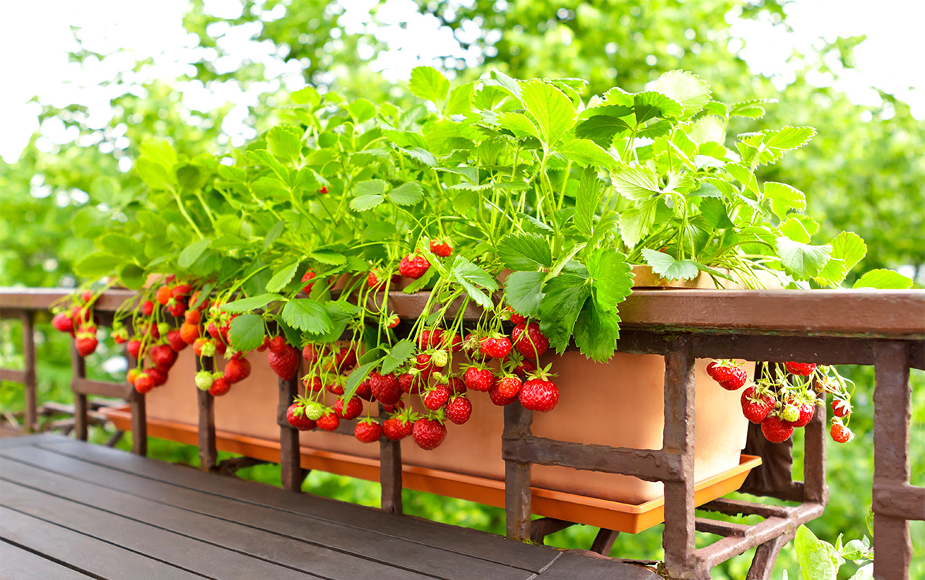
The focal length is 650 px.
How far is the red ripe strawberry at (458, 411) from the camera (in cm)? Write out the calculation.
Opposite edges: (459, 395), (459, 424)
True size ≈ 3.6 cm
Apparent size = 424 − 395 = 29 px
Depth = focal length × true size ÷ apparent size = 650 × 3.6 ÷ 29 = 80.7 cm
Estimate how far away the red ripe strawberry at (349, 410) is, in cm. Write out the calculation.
Opposite edges: (333, 408), (362, 408)
True size ≈ 4.0 cm
Apparent size = 362 − 333 = 29 px
Depth = focal length × true size ÷ apparent size = 650 × 4.0 ÷ 29 = 89.7 cm
